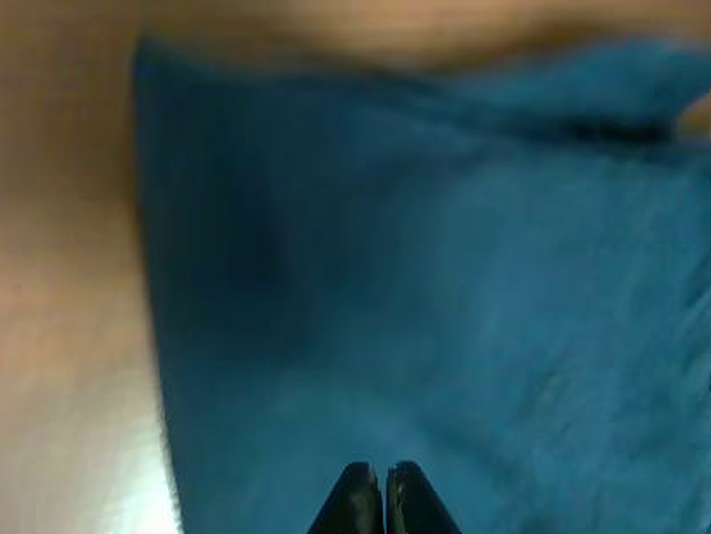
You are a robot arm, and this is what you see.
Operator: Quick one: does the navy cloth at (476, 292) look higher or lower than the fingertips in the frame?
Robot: Higher
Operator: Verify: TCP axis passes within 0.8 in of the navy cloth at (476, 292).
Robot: No
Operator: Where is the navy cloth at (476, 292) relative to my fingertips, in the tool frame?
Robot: 1.5 in to the right; 1.0 in down; 5.0 in forward
